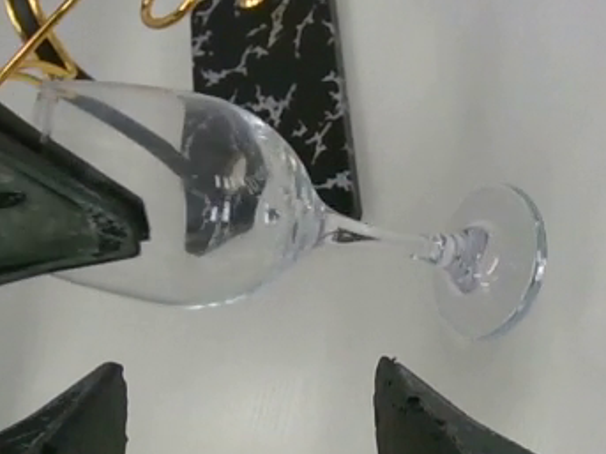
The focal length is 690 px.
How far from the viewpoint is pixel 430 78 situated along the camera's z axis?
0.555m

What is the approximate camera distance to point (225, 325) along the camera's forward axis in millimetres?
566

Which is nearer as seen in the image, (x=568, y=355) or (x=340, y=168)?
(x=568, y=355)

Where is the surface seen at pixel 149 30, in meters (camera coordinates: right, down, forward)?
(-0.158, -0.199, 0.717)

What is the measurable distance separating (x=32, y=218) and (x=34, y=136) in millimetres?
24

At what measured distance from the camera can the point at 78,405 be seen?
0.355 feet

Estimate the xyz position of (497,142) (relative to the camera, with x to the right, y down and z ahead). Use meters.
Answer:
(0.140, -0.060, 0.514)

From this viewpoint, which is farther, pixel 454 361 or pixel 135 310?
pixel 135 310

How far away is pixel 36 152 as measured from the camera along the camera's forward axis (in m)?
0.194

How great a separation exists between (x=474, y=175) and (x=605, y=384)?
0.170m

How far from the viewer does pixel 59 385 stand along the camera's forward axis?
626 mm

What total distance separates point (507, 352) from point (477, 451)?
0.388 meters

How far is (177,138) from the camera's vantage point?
0.725 ft

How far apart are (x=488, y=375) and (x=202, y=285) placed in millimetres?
292

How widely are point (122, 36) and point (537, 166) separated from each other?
0.454 m

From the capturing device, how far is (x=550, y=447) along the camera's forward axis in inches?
16.99

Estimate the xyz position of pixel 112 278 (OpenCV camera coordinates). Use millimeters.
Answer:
(-62, 17, 220)

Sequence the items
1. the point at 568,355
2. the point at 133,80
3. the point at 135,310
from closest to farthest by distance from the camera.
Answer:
the point at 568,355, the point at 135,310, the point at 133,80

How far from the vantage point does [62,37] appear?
780 mm

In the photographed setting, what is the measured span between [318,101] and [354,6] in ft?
0.325

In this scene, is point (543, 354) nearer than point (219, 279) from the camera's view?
No

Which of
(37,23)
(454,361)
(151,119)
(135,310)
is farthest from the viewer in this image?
(135,310)

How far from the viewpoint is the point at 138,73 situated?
705mm
